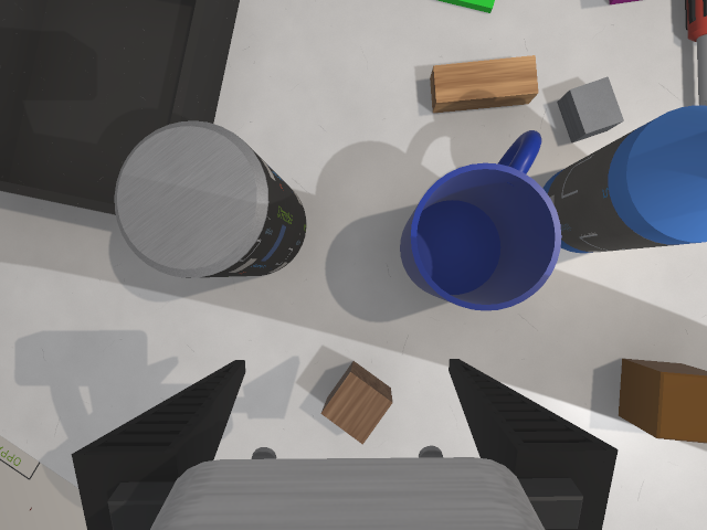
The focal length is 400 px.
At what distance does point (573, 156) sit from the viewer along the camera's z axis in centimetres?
28.0

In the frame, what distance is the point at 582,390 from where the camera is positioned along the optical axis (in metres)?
0.277

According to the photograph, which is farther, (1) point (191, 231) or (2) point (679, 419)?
(2) point (679, 419)

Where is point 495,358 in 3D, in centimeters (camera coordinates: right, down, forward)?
(10.0, 6.6, 28.1)

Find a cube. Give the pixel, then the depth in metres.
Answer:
[358, 402], 0.253 metres

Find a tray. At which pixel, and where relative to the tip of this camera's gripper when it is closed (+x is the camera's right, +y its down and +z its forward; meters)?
(101, 87), offset (-0.187, -0.170, 0.152)

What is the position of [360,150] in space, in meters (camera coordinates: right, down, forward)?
(0.005, -0.083, 0.289)

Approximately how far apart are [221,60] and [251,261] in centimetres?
17.5

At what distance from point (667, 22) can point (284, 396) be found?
379 millimetres

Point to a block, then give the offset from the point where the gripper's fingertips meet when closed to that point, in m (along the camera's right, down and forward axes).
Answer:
(484, 84), offset (0.090, -0.158, 0.121)

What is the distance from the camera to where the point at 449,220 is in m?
0.280

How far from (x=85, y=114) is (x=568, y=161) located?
35.5cm

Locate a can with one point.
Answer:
(207,205)

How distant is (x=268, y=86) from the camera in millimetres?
294

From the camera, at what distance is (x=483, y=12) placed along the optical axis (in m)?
0.286

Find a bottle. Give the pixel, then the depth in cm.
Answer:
(637, 188), 17.7 cm

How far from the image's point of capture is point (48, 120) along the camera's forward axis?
300mm

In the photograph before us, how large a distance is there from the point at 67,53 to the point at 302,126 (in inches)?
7.36

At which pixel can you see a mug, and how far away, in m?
[484, 233], 0.279 m

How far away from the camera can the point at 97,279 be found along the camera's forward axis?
0.298 m

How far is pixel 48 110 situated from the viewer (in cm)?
30.0

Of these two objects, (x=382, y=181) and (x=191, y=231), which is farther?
(x=382, y=181)
